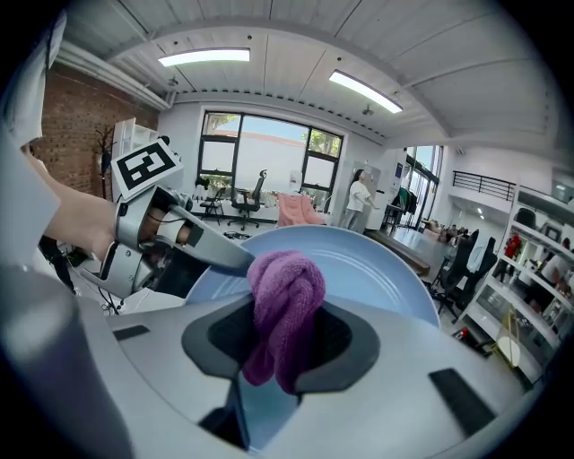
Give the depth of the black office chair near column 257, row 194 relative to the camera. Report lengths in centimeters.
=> Estimated at 270.1 cm.
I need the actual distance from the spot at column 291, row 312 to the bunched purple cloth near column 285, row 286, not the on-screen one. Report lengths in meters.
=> About 0.017 m apart.
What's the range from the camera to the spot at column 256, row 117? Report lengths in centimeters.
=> Roughly 272.5 cm.
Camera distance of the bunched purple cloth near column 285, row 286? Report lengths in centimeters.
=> 7.4 cm, roughly.
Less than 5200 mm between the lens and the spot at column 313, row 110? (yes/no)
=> yes
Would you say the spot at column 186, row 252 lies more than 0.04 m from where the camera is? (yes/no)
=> yes
